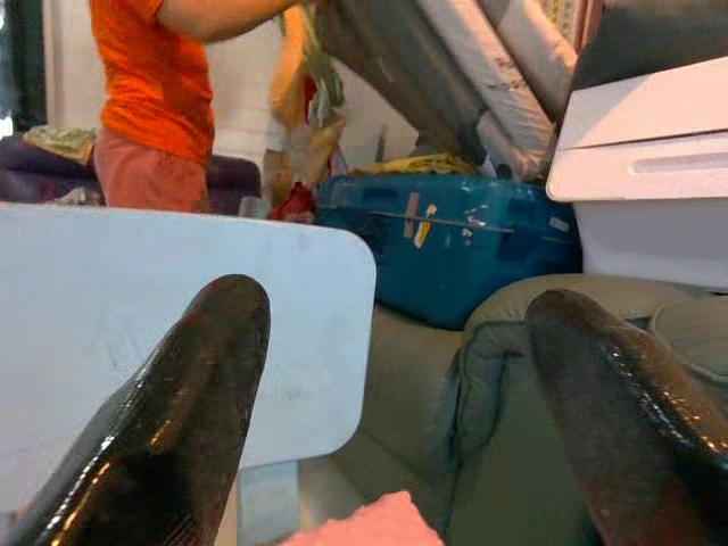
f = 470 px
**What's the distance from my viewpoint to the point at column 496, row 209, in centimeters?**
~71.8 cm

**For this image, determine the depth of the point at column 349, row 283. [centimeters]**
~39.7 cm

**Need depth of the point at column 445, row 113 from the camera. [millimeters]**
~876 mm

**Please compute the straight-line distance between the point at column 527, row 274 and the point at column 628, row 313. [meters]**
~0.247 m

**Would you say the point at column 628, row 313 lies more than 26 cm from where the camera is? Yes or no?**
yes

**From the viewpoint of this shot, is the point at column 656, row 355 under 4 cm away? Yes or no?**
no

